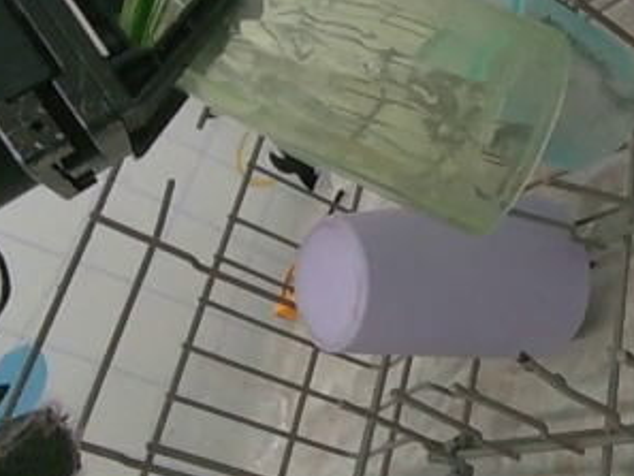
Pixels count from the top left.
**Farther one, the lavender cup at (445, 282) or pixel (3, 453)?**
The lavender cup at (445, 282).

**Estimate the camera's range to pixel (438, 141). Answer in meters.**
Roughly 0.260 meters.

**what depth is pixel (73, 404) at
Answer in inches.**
Roughly 33.7 inches.

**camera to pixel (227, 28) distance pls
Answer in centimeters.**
Roughly 25.9 centimeters.

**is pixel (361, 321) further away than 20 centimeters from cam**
Yes.

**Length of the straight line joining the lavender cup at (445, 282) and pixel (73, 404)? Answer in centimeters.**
Roughly 57.6 centimeters.

